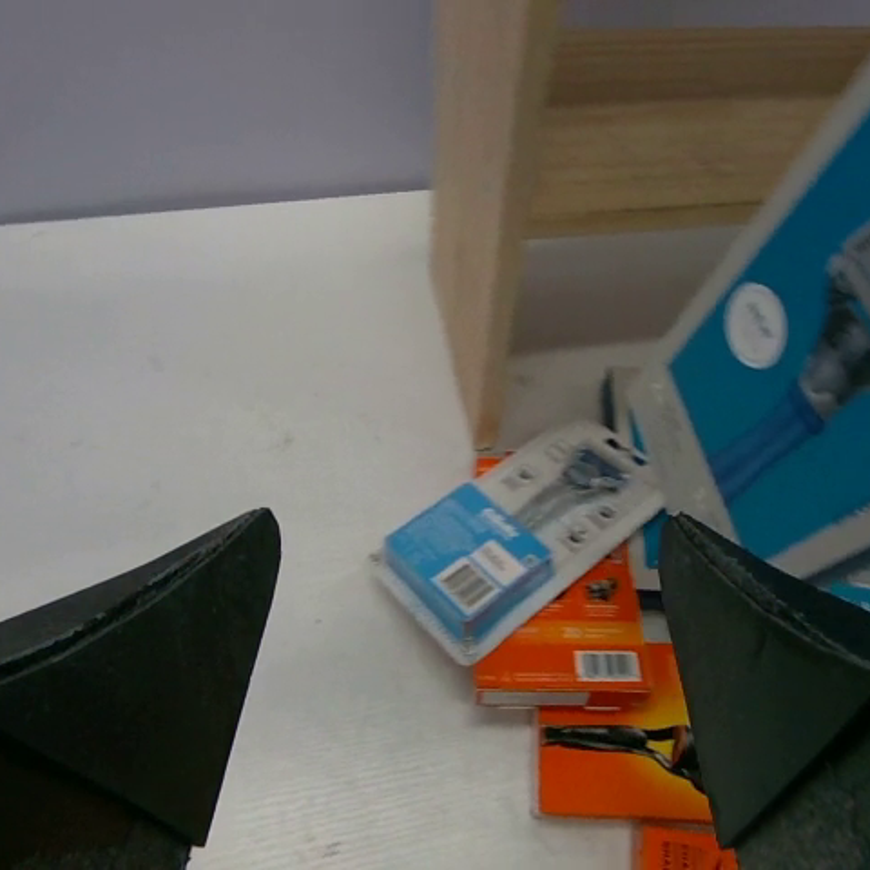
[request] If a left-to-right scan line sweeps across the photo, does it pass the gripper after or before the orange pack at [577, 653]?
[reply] before
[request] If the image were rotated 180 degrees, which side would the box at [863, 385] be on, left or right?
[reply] left
